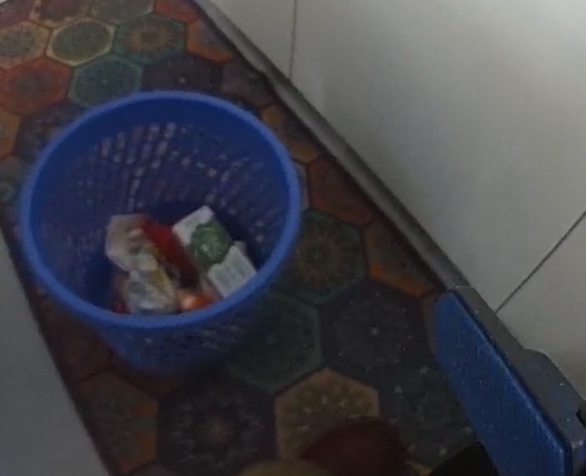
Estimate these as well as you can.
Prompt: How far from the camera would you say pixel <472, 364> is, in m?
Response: ~0.099 m.

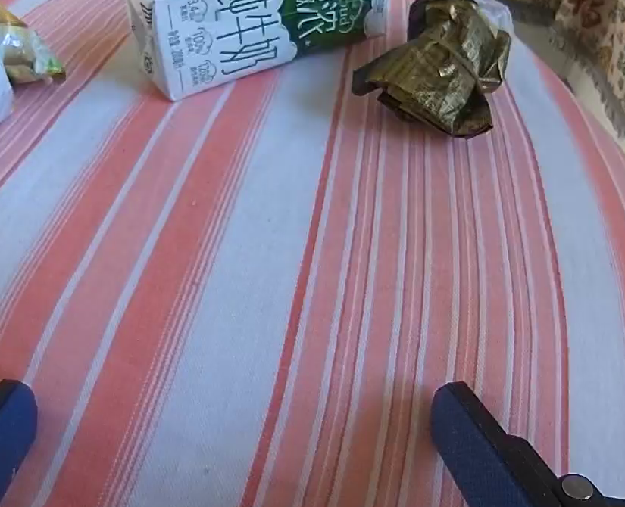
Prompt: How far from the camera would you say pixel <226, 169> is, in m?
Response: ~0.153 m.

